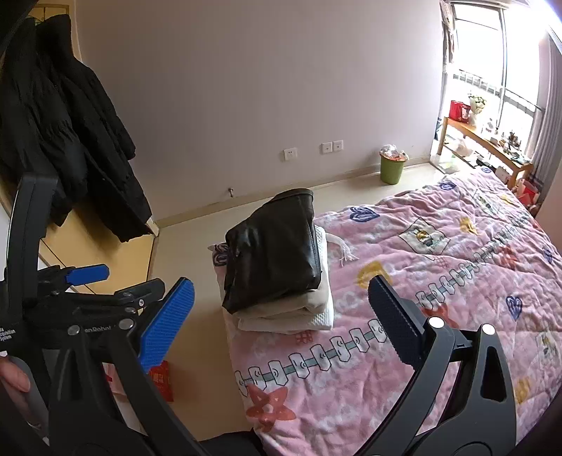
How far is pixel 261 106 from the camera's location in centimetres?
132.0

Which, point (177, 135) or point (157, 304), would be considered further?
point (177, 135)

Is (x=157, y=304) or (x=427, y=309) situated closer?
(x=157, y=304)

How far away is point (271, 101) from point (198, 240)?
116.8cm

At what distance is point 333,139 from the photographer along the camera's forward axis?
5.333 feet

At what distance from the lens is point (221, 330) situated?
3.440 ft

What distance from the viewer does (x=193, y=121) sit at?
1260mm

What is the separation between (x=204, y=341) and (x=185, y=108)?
1.436 m

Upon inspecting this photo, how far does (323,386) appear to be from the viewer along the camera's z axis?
41.3 cm

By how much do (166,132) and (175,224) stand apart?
33.17 inches

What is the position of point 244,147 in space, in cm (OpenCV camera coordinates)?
(-26.6, -56.2, 149.8)

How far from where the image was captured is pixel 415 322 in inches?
2.83

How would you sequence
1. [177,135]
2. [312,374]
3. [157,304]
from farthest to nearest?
[177,135], [312,374], [157,304]

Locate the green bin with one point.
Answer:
(391, 168)

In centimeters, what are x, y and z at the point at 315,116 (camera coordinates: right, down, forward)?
(25.9, -79.9, 146.1)

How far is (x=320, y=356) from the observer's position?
1.563 ft

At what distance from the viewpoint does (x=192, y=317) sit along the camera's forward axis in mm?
1115

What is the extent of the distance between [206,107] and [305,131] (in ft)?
2.443
